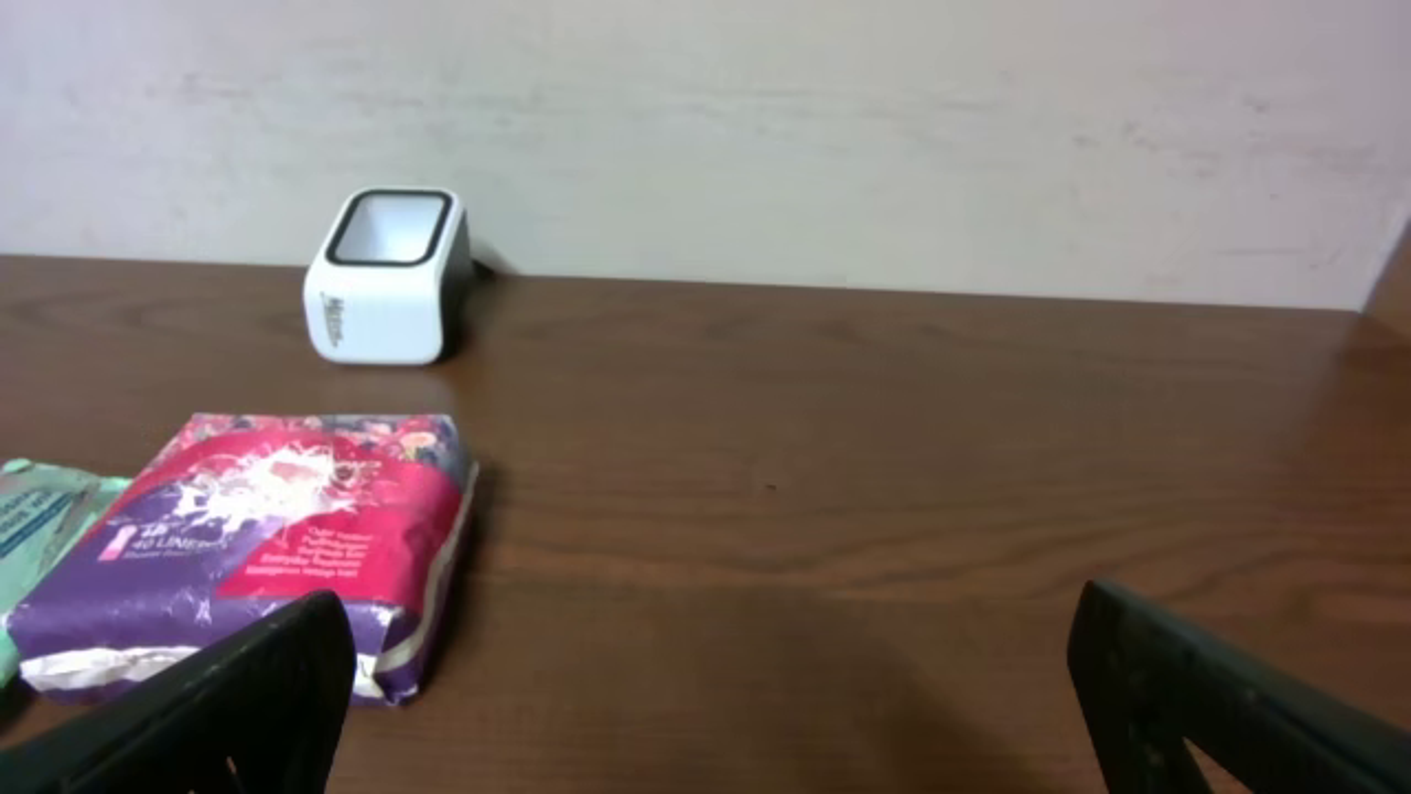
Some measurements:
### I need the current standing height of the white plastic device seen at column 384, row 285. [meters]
Its top is 0.089 metres up.

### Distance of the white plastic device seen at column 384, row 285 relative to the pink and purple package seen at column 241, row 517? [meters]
The distance is about 0.216 metres.

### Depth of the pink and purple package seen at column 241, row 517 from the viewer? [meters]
The camera is 0.264 metres from the pink and purple package seen at column 241, row 517.

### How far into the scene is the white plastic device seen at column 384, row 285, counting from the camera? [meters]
That's 0.445 metres.

